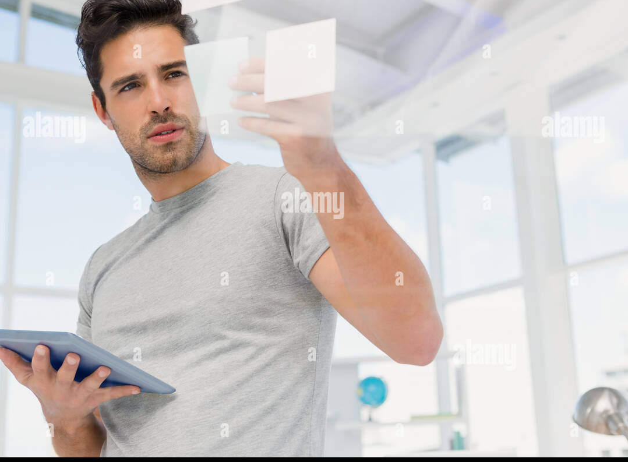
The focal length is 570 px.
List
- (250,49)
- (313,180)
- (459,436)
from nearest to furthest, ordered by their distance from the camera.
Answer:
(313,180)
(250,49)
(459,436)

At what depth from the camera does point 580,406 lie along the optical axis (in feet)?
1.88

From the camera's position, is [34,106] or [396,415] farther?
[34,106]

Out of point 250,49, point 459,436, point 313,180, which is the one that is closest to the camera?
point 313,180

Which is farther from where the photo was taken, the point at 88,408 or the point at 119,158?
the point at 119,158

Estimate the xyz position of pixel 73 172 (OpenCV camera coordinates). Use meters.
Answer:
(-0.35, -0.09, 0.85)

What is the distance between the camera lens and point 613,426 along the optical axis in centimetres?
52

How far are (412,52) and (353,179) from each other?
24 centimetres

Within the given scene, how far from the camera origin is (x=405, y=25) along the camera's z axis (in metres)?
0.67

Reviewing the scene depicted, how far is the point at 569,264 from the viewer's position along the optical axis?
777 mm

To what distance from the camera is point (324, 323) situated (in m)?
0.65

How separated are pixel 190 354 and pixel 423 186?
1.08 ft

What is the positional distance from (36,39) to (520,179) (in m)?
0.70

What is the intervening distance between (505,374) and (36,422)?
1.95 ft

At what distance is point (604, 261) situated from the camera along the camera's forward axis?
894 mm

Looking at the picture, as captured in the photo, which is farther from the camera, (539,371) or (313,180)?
(539,371)

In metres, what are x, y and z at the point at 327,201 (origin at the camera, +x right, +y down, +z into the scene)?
(0.01, -0.03, 0.51)

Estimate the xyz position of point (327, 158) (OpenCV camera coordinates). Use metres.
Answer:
(0.01, -0.06, 0.49)

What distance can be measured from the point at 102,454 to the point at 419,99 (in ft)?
1.96

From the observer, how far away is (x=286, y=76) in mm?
520

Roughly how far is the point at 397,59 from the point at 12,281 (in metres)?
0.62

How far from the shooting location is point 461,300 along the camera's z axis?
0.70 m

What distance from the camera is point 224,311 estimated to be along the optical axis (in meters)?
0.63
